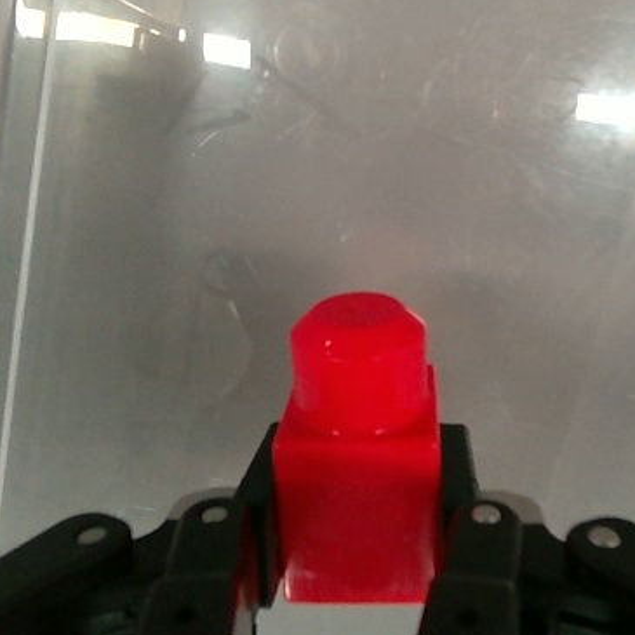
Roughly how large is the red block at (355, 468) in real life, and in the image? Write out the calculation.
Physical span ≈ 5.9 cm
Opposite edges: (355, 293), (355, 602)
Span in pixels = 602 - 293 = 309 px
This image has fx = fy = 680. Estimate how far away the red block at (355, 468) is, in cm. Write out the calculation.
Distance = focal length * physical span / span in pixels = 680 * 5.9 / 309 = 13.0 cm
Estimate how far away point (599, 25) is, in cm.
17.1
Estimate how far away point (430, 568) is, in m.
0.13
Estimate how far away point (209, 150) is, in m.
0.18
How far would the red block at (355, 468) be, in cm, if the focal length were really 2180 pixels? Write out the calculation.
Distance = focal length * physical span / span in pixels = 2180 * 5.9 / 309 = 41.6 cm
